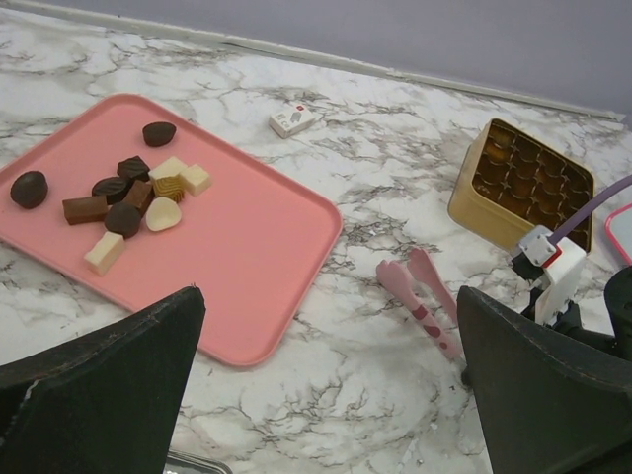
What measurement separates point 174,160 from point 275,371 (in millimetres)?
248

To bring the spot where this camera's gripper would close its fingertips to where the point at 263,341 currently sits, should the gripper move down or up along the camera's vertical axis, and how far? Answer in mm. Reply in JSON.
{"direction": "down", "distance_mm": 77}

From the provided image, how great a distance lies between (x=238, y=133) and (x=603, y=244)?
558 millimetres

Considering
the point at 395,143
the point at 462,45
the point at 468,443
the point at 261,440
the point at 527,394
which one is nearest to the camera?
the point at 527,394

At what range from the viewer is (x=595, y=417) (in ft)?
0.21

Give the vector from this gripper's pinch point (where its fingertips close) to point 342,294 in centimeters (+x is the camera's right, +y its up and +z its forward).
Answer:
(2.4, -4.1, 30.7)

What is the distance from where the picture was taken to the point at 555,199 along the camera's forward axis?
56.4cm

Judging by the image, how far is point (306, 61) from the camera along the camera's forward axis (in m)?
0.66

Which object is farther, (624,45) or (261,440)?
(624,45)

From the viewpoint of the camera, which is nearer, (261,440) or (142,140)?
(261,440)

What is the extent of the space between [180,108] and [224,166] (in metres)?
0.10

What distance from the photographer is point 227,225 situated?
18.22 inches

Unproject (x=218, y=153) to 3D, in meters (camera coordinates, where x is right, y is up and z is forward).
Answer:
(-0.113, 0.098, 0.513)

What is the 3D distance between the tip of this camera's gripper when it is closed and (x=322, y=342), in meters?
0.28

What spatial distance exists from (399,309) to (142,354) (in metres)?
0.38

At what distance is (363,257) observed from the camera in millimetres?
490

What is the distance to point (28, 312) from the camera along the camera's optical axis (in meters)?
0.37

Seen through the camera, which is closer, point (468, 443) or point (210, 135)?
point (468, 443)

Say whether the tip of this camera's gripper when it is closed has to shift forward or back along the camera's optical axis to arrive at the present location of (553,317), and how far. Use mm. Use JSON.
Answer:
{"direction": "forward", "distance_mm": 187}

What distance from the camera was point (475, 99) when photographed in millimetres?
735

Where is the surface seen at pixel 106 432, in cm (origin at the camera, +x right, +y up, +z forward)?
(-4.4, -4.1, 9.2)

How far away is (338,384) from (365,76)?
0.49 meters

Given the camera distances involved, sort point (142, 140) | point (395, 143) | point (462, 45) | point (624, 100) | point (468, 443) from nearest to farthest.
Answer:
point (468, 443), point (142, 140), point (395, 143), point (462, 45), point (624, 100)

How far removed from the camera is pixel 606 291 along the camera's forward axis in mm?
262

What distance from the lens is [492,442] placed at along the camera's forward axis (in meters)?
0.11

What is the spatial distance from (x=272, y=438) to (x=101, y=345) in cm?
30.6

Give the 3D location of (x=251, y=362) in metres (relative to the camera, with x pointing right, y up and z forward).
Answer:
(-0.056, -0.111, 0.382)
